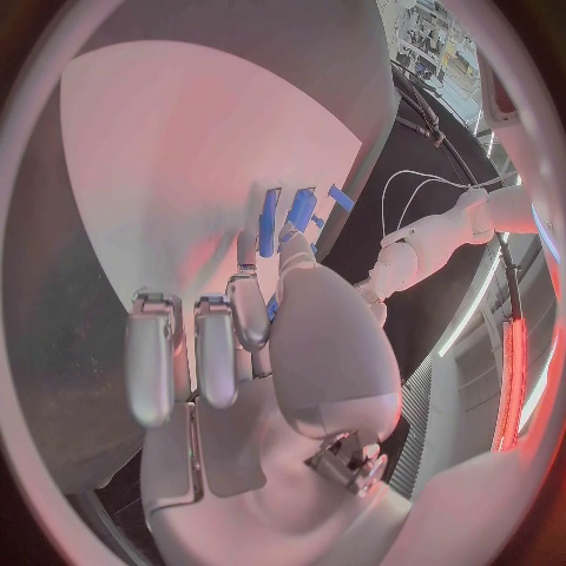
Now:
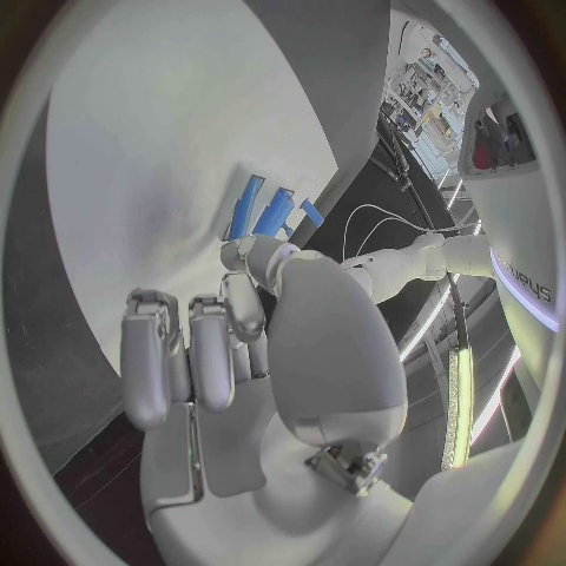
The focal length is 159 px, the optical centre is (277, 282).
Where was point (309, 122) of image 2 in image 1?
[314, 115]
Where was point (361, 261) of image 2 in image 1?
[403, 234]
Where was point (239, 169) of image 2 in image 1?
[256, 187]
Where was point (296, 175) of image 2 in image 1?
[316, 168]
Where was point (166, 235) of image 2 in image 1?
[203, 262]
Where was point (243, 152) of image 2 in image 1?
[255, 172]
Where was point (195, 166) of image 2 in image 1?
[214, 202]
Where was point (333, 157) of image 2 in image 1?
[352, 135]
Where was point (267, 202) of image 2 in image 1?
[288, 207]
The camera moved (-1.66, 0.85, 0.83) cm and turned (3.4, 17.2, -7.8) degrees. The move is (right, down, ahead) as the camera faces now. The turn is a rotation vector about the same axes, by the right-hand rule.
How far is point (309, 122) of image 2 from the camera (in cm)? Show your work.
Same point in image 1: (314, 115)
Lens distortion: too large to triangulate
Estimated depth ~ 12.3 cm
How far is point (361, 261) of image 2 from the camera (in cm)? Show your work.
Same point in image 1: (403, 234)
Lens distortion: too large to triangulate
Estimated depth ~ 38.2 cm
